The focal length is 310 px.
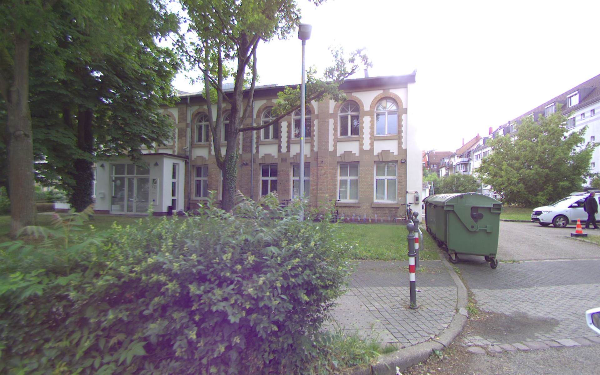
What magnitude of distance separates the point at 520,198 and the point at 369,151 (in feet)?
63.7

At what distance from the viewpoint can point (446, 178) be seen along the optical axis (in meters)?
72.8

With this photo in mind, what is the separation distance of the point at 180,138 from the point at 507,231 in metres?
19.3

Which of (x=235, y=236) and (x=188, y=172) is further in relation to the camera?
(x=188, y=172)

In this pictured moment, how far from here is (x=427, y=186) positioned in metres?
78.7

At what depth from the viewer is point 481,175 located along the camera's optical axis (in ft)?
96.4

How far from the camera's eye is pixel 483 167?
29.9m

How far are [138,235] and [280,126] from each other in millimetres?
12020

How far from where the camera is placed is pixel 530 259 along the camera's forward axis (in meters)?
6.77

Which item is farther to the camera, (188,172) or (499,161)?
(499,161)

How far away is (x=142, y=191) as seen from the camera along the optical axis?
868 inches

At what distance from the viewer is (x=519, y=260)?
6678mm

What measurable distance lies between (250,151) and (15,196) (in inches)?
508

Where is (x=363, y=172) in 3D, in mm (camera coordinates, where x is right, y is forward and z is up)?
(3467, 17455, 970)

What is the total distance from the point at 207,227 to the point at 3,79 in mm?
6026

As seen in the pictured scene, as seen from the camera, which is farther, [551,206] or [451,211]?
[551,206]

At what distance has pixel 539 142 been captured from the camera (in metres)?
25.0

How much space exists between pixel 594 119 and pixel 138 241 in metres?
48.8

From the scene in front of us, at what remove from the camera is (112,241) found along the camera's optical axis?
7914 mm

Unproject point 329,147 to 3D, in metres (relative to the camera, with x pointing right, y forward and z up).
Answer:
(1.58, 18.05, 2.39)

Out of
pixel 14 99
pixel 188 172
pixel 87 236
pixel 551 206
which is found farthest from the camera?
pixel 188 172

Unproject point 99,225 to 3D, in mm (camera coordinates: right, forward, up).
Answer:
(-6752, 10227, -1130)

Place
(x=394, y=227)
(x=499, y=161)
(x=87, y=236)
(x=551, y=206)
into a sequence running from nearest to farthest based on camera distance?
(x=87, y=236)
(x=394, y=227)
(x=551, y=206)
(x=499, y=161)
